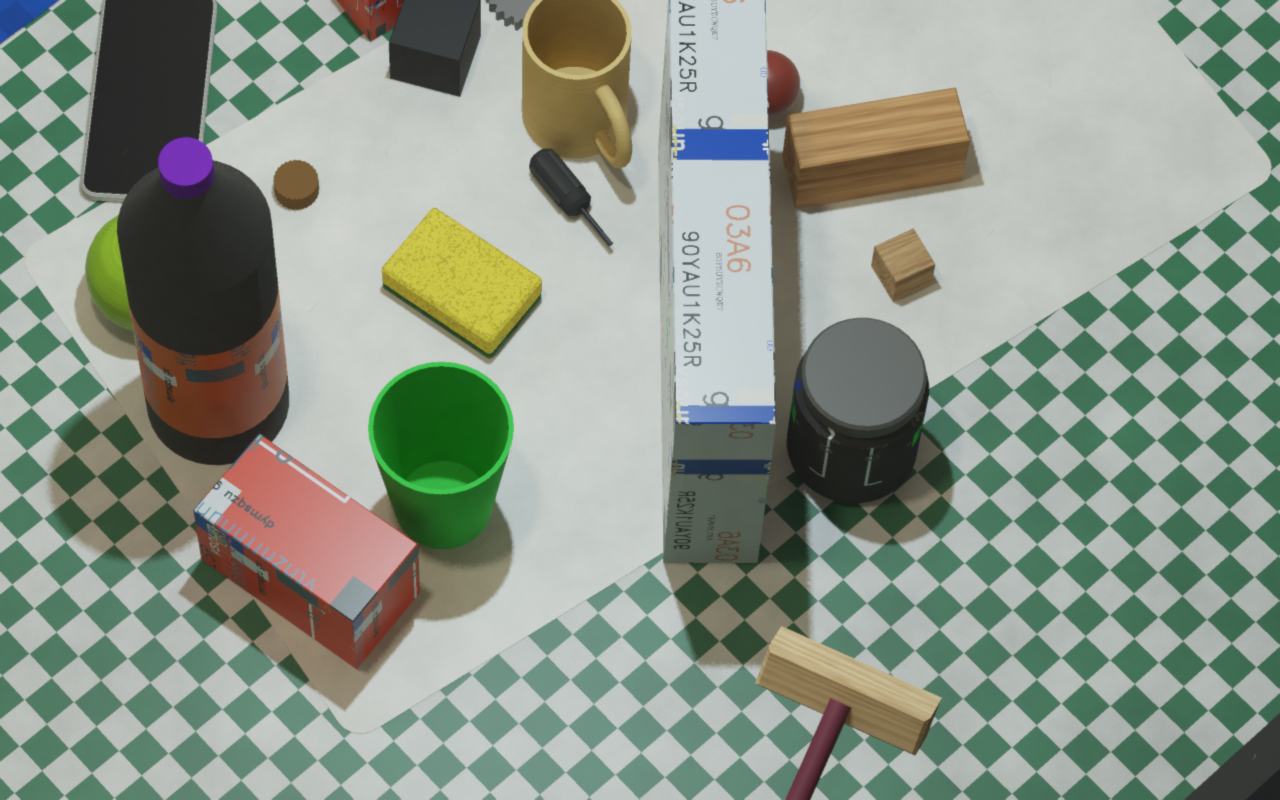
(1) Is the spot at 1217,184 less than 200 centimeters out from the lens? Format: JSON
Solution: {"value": false}
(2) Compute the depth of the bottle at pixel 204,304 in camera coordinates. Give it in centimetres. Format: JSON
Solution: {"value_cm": 250}
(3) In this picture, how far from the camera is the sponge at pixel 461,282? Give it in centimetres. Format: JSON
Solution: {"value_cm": 273}
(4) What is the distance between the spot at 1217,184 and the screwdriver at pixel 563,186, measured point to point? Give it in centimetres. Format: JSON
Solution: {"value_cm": 42}
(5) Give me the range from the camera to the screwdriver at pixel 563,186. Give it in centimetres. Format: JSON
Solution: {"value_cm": 277}
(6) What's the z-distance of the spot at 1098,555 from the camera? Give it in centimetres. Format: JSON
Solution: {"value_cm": 270}
